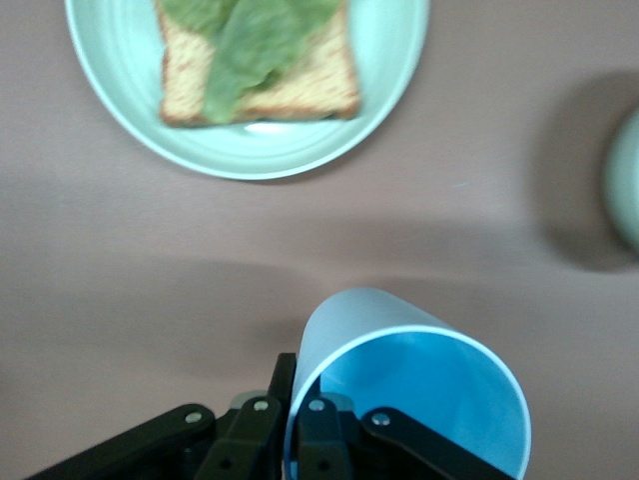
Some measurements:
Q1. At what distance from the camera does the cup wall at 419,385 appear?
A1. Close to 18.2 cm.

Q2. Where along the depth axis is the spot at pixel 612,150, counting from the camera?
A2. About 24.2 cm from the camera.

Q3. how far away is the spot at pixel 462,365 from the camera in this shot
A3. I'd say 15.8 cm.

